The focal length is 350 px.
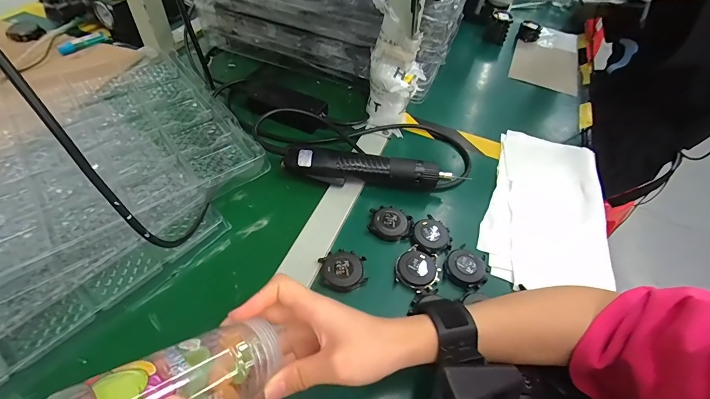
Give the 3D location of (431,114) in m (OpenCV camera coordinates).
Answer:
(0.249, -0.276, 1.129)

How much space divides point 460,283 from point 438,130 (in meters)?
0.261

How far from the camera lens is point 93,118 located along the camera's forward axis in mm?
451

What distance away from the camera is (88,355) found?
318 mm

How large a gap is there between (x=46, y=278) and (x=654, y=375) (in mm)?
520

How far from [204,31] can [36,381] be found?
586 mm

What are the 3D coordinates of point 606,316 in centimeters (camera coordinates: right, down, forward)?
(20.7, 9.6, 28.7)

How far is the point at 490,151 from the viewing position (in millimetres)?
530

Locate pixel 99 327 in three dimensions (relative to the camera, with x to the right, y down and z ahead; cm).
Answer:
(-24.1, 12.1, 32.9)

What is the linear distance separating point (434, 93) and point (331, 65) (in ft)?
1.844

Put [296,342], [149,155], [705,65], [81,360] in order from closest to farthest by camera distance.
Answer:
[296,342]
[81,360]
[149,155]
[705,65]

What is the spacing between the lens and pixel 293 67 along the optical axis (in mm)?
624

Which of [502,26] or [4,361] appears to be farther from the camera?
[502,26]

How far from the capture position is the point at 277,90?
554mm

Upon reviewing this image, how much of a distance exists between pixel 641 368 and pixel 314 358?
0.241m

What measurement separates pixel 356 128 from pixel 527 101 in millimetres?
354

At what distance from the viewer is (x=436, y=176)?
0.442 meters

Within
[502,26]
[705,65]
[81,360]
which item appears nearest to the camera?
[81,360]

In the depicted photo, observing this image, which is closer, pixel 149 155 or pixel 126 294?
pixel 126 294

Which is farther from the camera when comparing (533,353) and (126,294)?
(126,294)

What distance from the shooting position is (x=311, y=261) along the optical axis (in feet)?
1.290

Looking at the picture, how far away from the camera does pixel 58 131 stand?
0.705 ft

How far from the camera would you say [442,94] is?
106.5 centimetres
